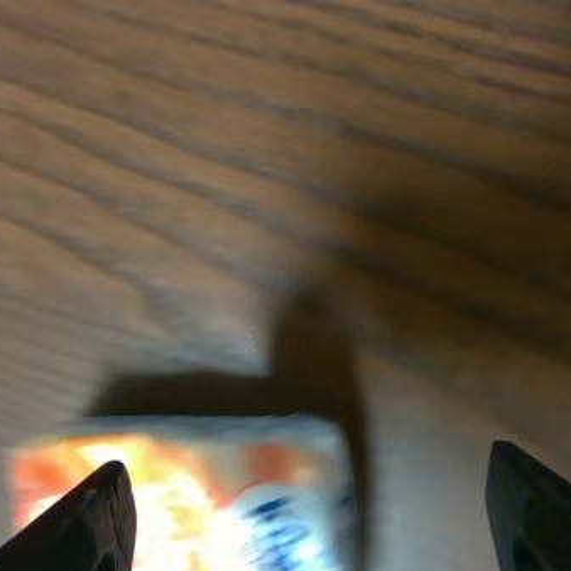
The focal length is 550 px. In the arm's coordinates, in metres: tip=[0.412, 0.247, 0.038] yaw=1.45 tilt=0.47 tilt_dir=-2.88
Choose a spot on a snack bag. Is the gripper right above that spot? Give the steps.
Snack bag: pixel (240, 480)
Where the gripper would land: (318, 456)
Gap right in the picture ~ -0.017 m
Gap up in the picture ~ -0.005 m
Picture right, in the arm's axes = (cos(yaw), sin(yaw)) = (cos(1.45), sin(1.45)) = (0.121, 0.993)
Picture up, in the arm's axes = (-sin(yaw), cos(yaw)) = (-0.993, 0.121)
Move = gap right * picture right + gap up * picture up = -0.017 * (0.121, 0.993) + (-0.005) * (-0.993, 0.121) = (0.003, -0.017) m
Target = tip + move = (0.412, 0.247) + (0.003, -0.017) = (0.415, 0.230) m
Distance to move = sqrt(0.003**2 + (-0.017)**2) = 0.017 m
Lined up (within 0.02 m)? 0.017 < 0.02, so yes
